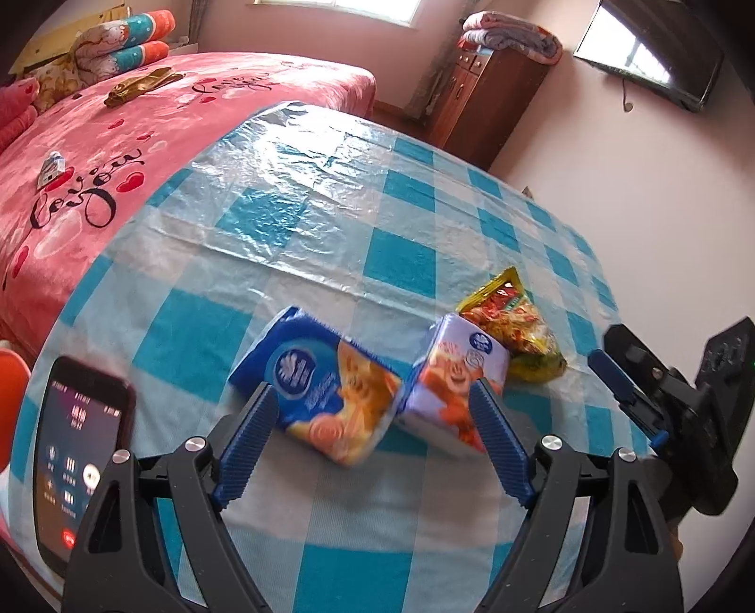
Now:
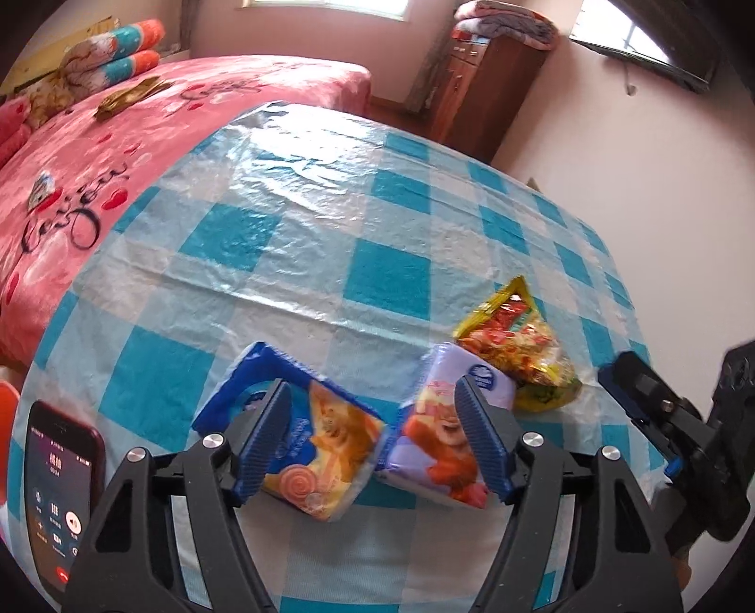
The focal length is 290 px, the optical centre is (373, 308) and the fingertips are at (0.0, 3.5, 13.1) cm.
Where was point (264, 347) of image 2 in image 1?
[297, 311]
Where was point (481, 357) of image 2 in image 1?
[480, 327]
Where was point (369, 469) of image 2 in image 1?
[388, 420]
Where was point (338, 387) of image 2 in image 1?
[362, 347]
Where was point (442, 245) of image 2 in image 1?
[445, 239]
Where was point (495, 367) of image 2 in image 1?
[492, 336]
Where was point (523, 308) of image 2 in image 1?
[514, 293]
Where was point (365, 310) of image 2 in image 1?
[382, 286]
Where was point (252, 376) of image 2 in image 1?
[286, 335]
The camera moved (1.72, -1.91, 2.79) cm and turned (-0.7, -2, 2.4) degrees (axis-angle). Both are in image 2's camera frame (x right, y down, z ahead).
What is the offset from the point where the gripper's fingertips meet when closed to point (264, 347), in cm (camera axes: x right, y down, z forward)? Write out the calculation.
Same point in image 1: (297, 311)
Lens distortion: too large to triangulate
Depth: about 12.7 cm
Right of the camera: about -5.0 cm
Down from the camera: about 1.8 cm
From the fingertips = (right, down, depth) - fingertips = (-5.0, 1.8, 12.7) - (0.0, 3.5, 13.1) = (-5.0, -1.7, -0.4) cm
Between the fingers? no
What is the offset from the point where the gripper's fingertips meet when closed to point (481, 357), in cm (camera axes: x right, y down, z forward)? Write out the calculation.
Same point in image 1: (480, 327)
Lens distortion: small
Corrected for the turn = (480, 327) rotated by (0.7, 2, -2.4) degrees = (492, 319)
Parallax in y = 319 - 357 = -38 px
Pixels from centre = 319 - 308 = 11 px
Depth = (focal length * move down - pixels from centre * move ahead) / parallax = (290 * (-1.91) - 11 * 2.79) / (-38) = (-553.9 - 30.69) / (-38) = -584.59 / (-38) = 15.4 cm
Right of the camera: about 6.1 cm
Down from the camera: about 2.7 cm
From the fingertips = (right, down, depth) - fingertips = (6.1, 2.7, 15.4) - (0.0, 3.5, 13.1) = (6.1, -0.8, 2.3) cm
Between the fingers? no
